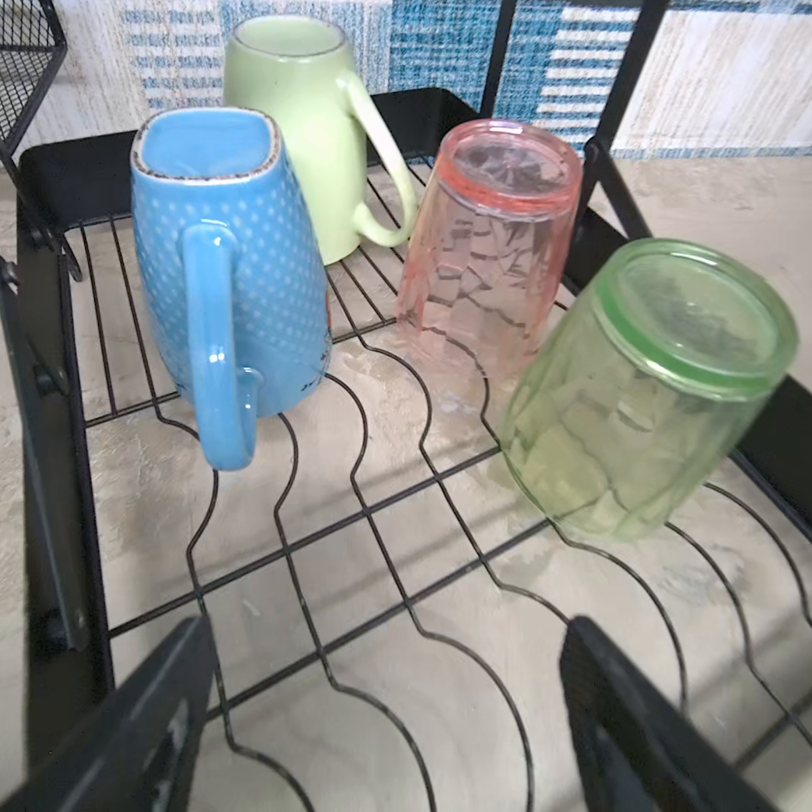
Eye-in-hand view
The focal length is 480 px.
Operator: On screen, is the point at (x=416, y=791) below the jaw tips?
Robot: Yep.
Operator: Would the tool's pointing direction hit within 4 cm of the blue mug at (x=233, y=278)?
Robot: Nope.
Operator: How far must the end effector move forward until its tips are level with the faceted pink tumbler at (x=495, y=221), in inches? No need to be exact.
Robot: Approx. 5 in.
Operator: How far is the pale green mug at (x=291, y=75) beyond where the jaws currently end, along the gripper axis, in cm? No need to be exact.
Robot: Approx. 19 cm.
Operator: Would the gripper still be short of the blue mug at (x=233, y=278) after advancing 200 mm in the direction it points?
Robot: Nope.
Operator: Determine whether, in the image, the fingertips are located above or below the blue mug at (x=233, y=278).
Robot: Below.
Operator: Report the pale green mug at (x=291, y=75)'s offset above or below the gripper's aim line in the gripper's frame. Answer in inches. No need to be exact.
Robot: Up: 4 in.
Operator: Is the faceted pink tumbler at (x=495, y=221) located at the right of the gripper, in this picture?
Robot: Yep.
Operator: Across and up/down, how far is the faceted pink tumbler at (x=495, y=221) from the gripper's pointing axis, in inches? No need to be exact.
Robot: Right: 2 in, up: 2 in.
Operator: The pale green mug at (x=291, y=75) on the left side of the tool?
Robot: Yep.
